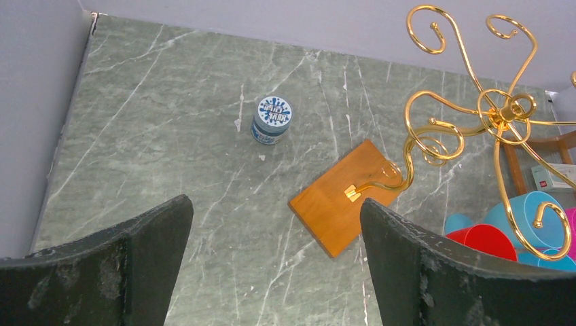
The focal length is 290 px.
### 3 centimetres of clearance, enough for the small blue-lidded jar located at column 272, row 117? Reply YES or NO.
NO

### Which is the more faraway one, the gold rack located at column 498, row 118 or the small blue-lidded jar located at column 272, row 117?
small blue-lidded jar

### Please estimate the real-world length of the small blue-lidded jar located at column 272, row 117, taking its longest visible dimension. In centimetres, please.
8.7

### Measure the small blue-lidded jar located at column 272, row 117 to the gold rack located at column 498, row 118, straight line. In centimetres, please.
31.6

